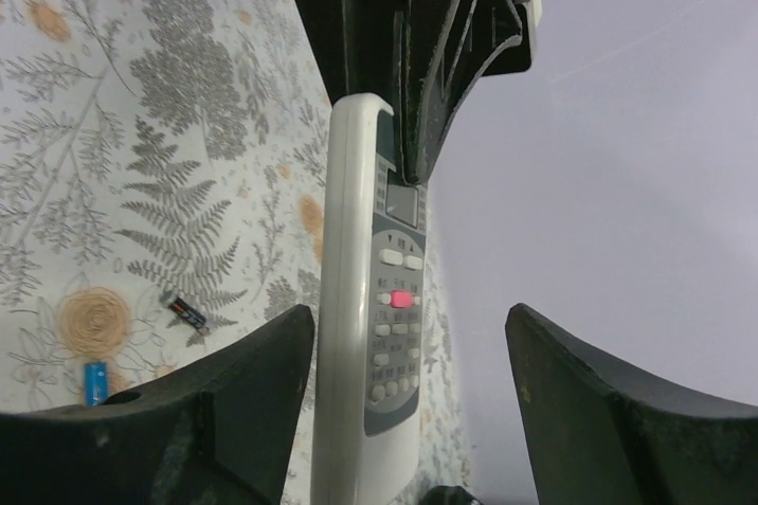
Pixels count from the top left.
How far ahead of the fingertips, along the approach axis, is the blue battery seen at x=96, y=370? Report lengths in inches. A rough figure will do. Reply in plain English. Around 1 inch forward.
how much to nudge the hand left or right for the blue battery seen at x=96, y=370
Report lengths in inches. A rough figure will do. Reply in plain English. Roughly 7 inches left for the blue battery seen at x=96, y=370.
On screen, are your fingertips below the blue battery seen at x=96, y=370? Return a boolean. False.
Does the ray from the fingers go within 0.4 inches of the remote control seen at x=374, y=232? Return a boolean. false
